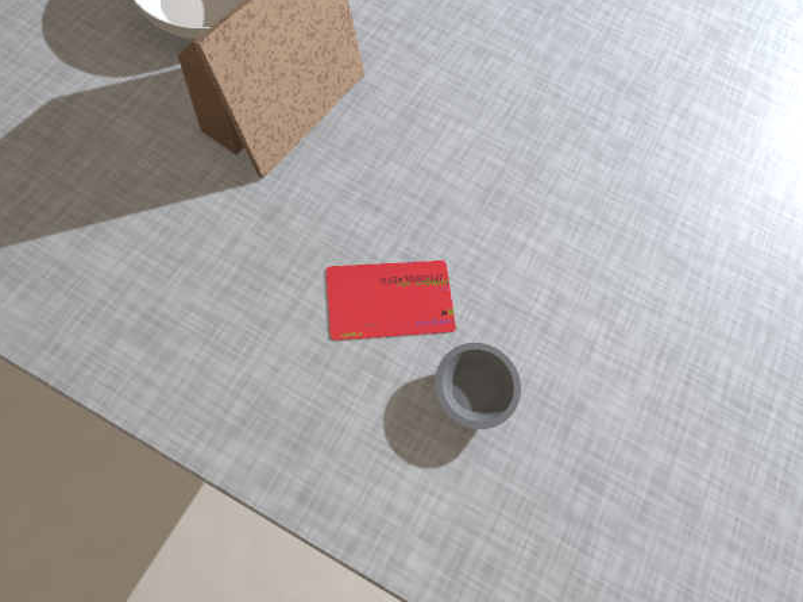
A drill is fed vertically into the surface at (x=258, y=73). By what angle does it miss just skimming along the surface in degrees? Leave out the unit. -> 17
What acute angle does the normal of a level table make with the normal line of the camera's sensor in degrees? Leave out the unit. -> 22
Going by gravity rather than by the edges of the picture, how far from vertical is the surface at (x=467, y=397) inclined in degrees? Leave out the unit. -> 90
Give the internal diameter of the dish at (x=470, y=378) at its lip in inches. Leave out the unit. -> 2
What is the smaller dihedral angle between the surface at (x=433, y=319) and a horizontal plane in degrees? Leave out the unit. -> 0
